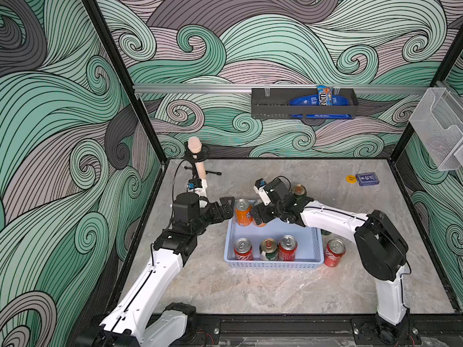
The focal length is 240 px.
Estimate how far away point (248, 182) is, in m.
1.146
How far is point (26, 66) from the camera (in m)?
0.569
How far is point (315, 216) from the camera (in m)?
0.637
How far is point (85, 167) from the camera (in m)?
0.748
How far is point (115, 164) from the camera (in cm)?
89.6
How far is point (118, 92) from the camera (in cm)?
92.3
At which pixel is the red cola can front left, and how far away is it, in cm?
(243, 247), 80.9 cm
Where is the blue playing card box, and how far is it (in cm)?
(369, 178), 113.3 cm
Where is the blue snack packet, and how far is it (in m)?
(325, 96), 0.919 m
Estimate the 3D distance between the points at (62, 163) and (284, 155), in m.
0.897
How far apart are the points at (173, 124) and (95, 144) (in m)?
0.386
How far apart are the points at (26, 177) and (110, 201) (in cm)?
31.3
